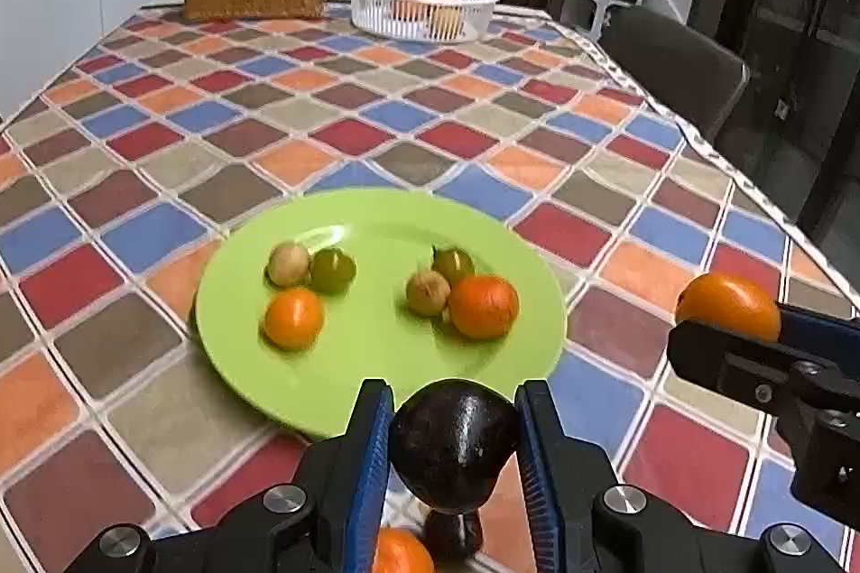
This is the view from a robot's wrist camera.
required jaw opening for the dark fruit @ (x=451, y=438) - 2.4 cm
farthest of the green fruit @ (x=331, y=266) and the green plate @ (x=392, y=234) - The green plate
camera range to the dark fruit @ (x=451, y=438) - 10.4 cm
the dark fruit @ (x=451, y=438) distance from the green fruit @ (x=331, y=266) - 23.8 cm
